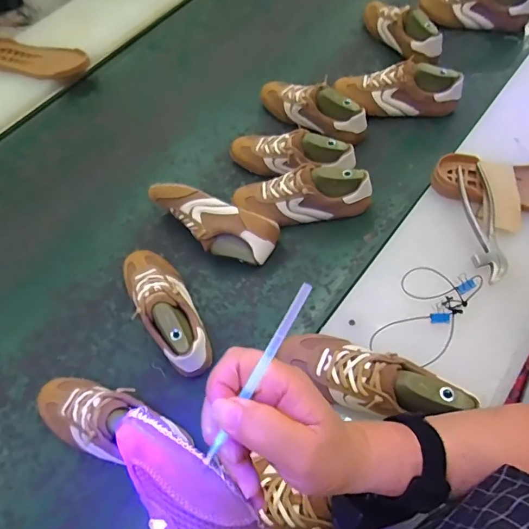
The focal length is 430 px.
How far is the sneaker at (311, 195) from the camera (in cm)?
77.7
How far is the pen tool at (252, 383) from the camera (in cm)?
25.9
